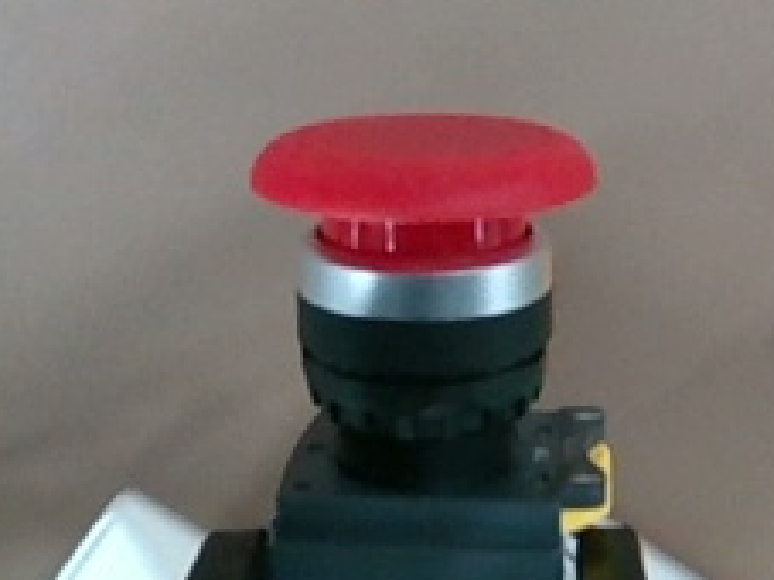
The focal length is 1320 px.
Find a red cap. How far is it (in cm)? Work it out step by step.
Pixel: (404, 189)
Edge pixels: (257, 192), (588, 192)
Size in pixels = 588 - 257 = 331 px
Physical size ≈ 3.7 cm
Depth = focal length · physical size / size in pixels = 1320 · 3.7 / 331 = 14.8 cm
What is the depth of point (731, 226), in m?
0.505
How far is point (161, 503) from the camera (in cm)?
54.0
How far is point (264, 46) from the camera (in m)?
0.486
